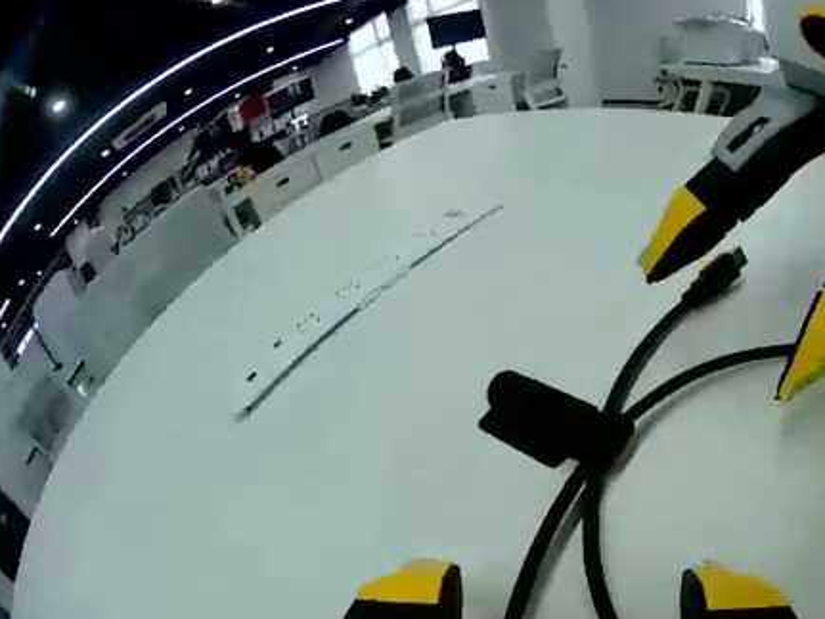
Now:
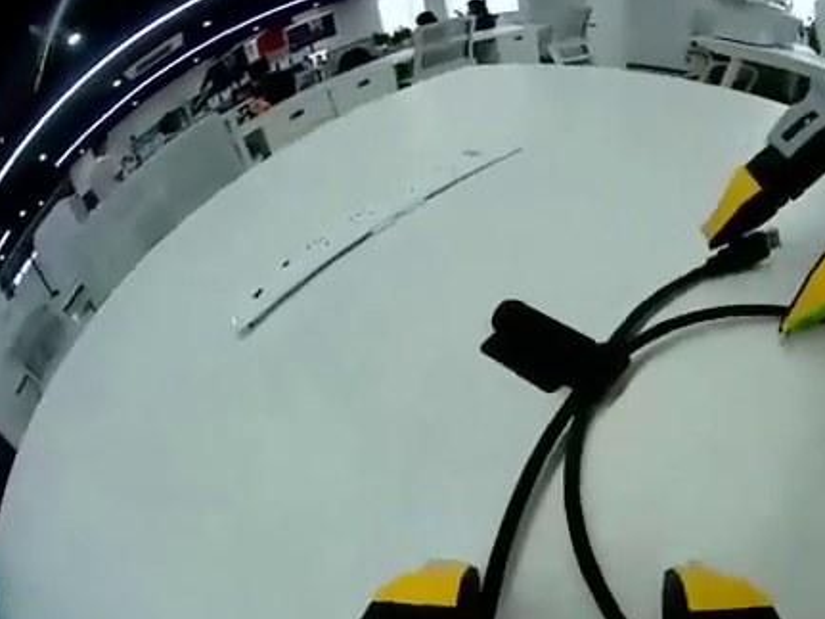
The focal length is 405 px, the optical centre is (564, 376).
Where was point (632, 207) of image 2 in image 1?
[620, 255]
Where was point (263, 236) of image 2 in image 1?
[254, 314]
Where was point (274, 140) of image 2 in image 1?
[263, 209]
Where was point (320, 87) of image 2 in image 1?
[304, 152]
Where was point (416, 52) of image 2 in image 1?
[394, 110]
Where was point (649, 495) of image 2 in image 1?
[666, 564]
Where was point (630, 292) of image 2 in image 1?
[626, 347]
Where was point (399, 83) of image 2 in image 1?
[380, 143]
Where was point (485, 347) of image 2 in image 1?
[482, 424]
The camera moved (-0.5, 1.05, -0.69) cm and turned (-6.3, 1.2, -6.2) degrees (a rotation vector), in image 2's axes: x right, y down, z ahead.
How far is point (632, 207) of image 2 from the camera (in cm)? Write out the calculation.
In image 1: (620, 255)
Lens distortion: too large to triangulate
Depth by eye ≈ 25.4 cm
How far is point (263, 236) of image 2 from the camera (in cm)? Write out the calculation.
In image 1: (254, 314)
Lens distortion: too large to triangulate
Depth by eye ≈ 30.2 cm
